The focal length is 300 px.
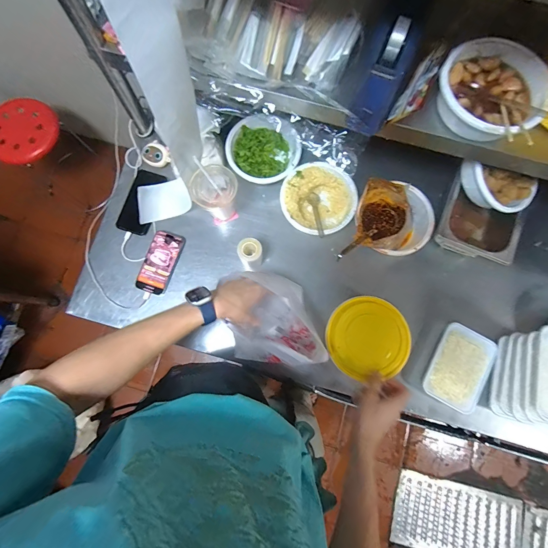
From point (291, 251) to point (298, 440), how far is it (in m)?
0.419

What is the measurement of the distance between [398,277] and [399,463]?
1.078 metres

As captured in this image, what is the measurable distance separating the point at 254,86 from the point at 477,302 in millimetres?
655

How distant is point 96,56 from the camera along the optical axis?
1.833 ft

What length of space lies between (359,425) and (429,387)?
0.222 meters

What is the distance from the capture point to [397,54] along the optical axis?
1.508ft

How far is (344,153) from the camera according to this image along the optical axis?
1.708 feet

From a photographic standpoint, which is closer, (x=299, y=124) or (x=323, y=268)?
(x=299, y=124)

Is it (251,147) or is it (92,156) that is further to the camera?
(92,156)

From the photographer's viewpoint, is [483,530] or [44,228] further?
[44,228]

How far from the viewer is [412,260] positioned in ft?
2.342

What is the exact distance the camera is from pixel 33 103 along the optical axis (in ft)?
3.813

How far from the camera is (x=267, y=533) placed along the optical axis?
272 millimetres

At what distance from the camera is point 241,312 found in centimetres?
51.6

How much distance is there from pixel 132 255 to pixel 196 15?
19.04 inches

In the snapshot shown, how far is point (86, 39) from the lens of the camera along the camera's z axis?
1.740ft

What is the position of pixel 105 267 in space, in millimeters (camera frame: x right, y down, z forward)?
(-391, -15, 703)

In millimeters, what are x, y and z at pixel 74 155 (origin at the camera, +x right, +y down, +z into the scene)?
(-1005, -595, 1528)

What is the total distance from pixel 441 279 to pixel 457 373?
20.8 cm

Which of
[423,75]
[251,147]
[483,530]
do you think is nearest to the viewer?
[423,75]

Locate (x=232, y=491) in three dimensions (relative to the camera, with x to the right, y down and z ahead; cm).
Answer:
(-4.2, 21.9, 30.6)

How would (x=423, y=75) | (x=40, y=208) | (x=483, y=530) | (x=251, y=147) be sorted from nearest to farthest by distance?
(x=423, y=75)
(x=251, y=147)
(x=483, y=530)
(x=40, y=208)

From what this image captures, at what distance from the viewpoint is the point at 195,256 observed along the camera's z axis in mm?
715
